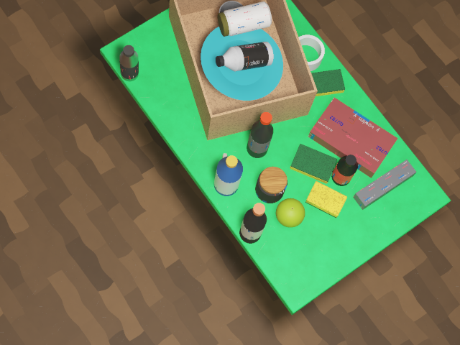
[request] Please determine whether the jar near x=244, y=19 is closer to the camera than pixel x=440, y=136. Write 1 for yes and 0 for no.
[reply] 1
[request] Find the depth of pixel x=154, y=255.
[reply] 11 ft
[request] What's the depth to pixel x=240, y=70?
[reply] 9 ft
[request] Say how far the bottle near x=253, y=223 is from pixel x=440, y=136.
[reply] 4 ft
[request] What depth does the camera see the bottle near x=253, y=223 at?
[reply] 8 ft
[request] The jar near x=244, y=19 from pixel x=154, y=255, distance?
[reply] 3 ft
